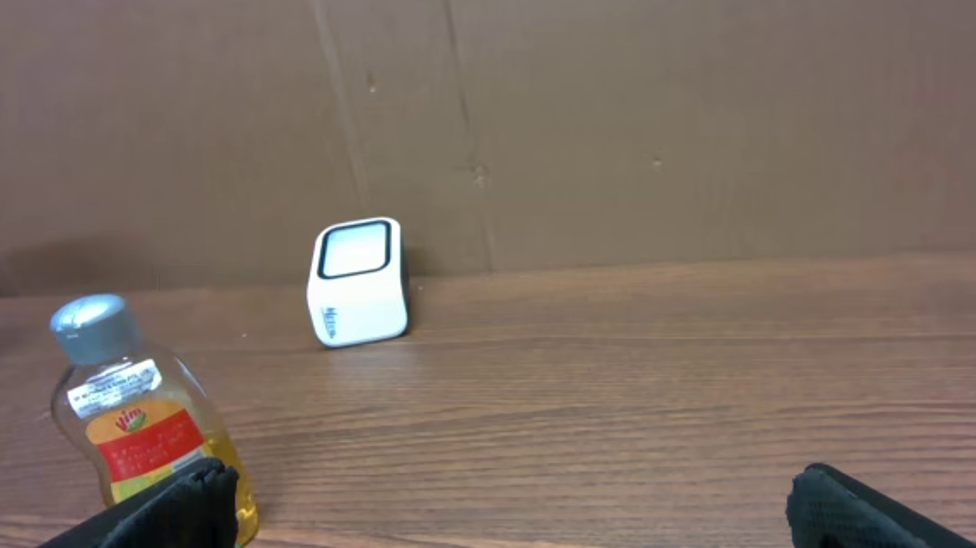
- In gripper-forward terms, how far away is the bottle from the tips? Round it.
- 15 cm
- If you want to line up with the bottle, is it a left or a right move?
- left
